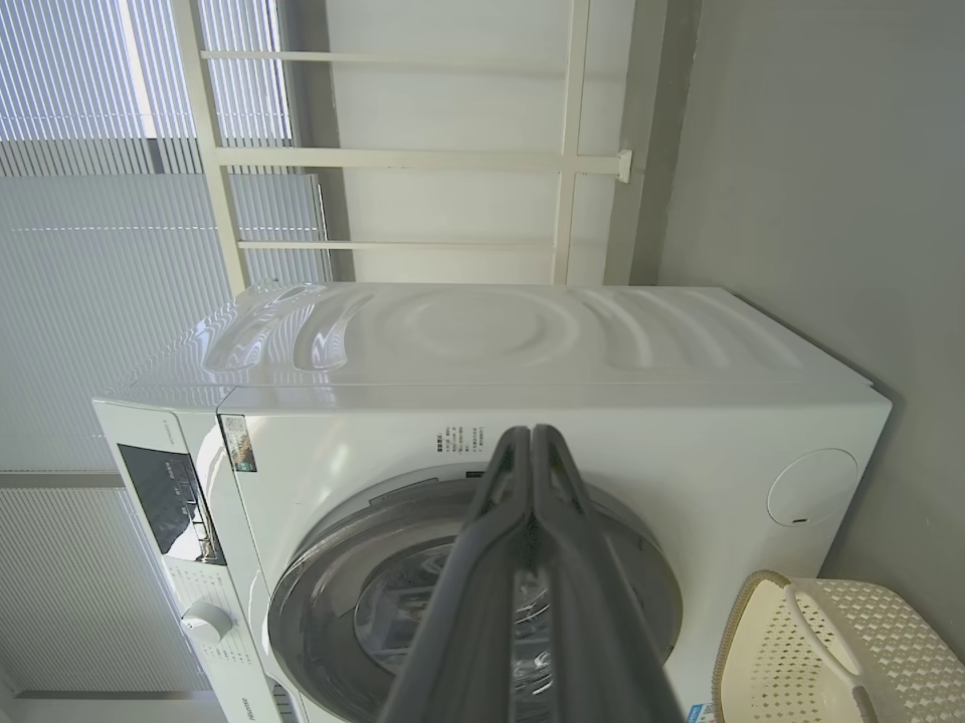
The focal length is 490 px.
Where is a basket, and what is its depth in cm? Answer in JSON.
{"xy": [885, 671], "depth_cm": 38.1}
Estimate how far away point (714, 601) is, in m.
0.63
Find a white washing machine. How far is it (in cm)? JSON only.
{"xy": [309, 425], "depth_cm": 46.1}
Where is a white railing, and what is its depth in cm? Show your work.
Position in the image: (223, 157)
Opposite edges: (199, 146), (579, 135)
Apparent size = sqrt((579 - 199)^2 + (146 - 135)^2) = 380 px
Physical size: about 80.9 cm
Depth = focal length * physical size / apparent size = 490 * 80.9 / 380 = 104.3 cm
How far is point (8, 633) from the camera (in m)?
1.59
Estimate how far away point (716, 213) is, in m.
0.95
